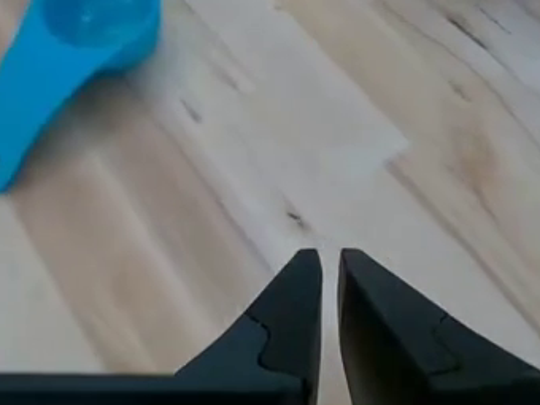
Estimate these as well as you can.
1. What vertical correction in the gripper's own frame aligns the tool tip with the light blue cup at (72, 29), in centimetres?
up 3.9 cm
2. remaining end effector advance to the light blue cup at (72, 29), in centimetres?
around 17.1 cm
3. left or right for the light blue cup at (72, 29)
left
